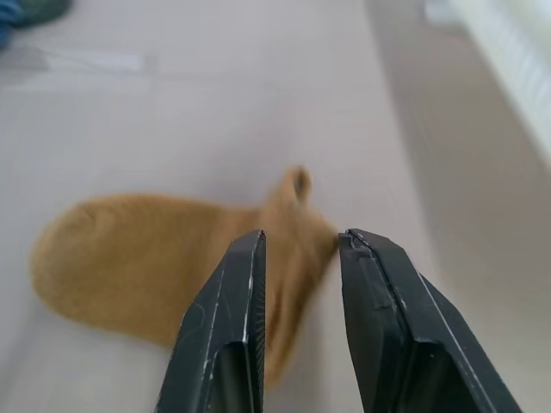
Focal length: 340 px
A string stretched from the sock seen at (130, 257) to the spot at (363, 365) would measure 10.9 centimetres.
The actual distance between the spot at (182, 262) and the spot at (232, 292) is close to 8.2 centimetres.
In this photo, of the sock seen at (130, 257) and the spot at (381, 256), the one closer to the camera is the spot at (381, 256).
The distance from the camera to the spot at (49, 286) is 13.7 centimetres.
